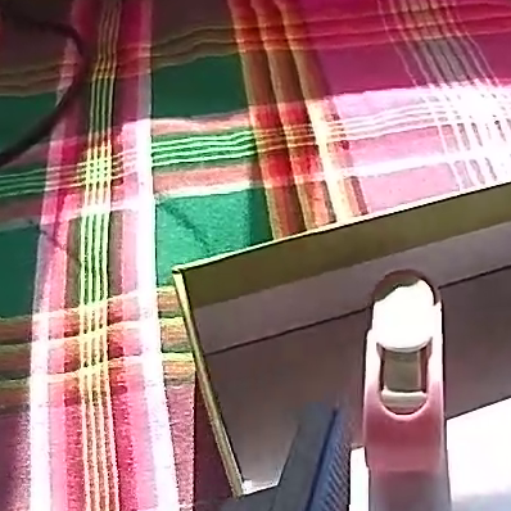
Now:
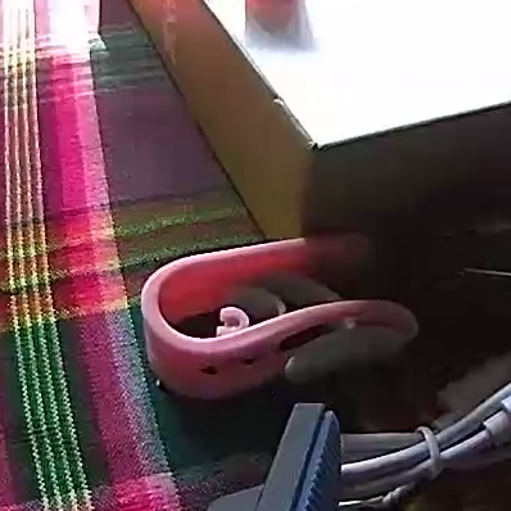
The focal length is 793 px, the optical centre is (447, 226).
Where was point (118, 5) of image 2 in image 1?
[213, 472]
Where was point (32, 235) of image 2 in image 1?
out of view
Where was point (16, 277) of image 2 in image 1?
out of view
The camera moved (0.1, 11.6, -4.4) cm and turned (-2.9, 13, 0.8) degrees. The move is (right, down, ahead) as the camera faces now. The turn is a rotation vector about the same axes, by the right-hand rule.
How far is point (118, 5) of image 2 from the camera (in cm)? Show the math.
In image 1: (213, 472)
Lens distortion: too large to triangulate
Depth ≈ 21.1 cm
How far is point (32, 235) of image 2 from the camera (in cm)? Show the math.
In image 1: out of view, so can't triangulate
Depth ≈ 15.4 cm
